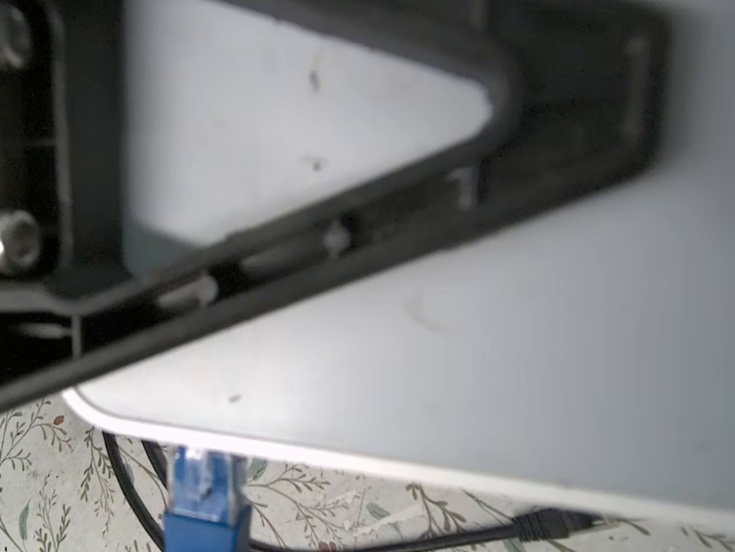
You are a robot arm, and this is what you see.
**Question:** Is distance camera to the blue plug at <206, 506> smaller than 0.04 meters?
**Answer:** no

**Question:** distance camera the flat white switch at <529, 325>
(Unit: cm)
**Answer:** Somewhere near 6.5 centimeters.

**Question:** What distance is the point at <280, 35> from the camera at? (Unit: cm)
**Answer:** The depth is 6.1 centimeters.

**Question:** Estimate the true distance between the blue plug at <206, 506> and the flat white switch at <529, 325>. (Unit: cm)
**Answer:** approx 5.3 centimeters

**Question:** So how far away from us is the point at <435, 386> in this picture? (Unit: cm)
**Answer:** About 6.6 centimeters.

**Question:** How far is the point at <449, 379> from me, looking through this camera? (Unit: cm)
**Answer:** The point at <449, 379> sits about 6.6 centimeters away.

